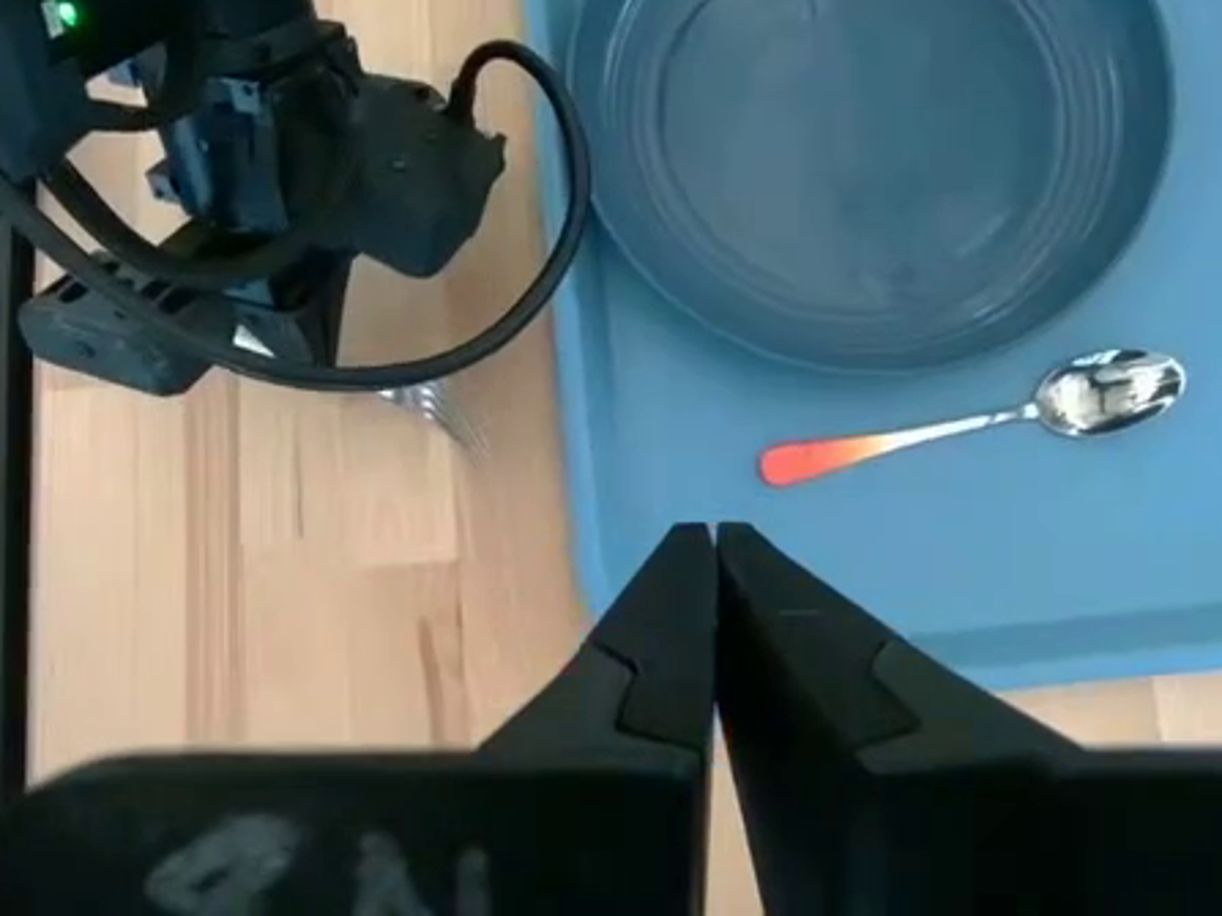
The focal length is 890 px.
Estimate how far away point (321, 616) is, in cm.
37.3
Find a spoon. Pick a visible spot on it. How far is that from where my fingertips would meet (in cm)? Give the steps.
Where the fingertips would meet: pixel (707, 576), depth: about 10.9 cm
Spoon: pixel (1111, 386), depth: about 36.1 cm
Forward = object depth - fingertip depth = 36.1 - 10.9 = 25.2 cm
Right of the fingertips: about 19.1 cm
Down from the fingertips: about -3.4 cm
Total distance = sqrt(forward^2 + right^2 + down^2) = sqrt(25.2^2 + 19.1^2 + (-3.4)^2) = 31.8 cm
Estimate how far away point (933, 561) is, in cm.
36.7
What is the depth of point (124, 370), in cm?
25.9
